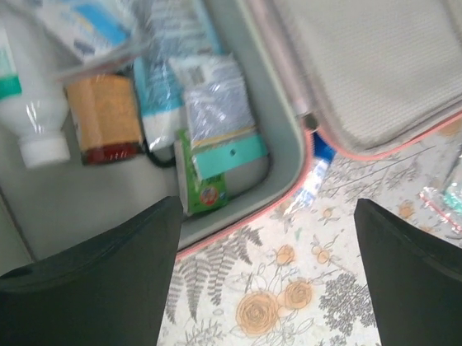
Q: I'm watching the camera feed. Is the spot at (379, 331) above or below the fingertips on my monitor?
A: below
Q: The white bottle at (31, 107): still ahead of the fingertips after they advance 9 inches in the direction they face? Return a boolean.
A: false
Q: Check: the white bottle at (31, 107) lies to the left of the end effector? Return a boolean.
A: true
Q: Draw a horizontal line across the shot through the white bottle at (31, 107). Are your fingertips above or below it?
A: below
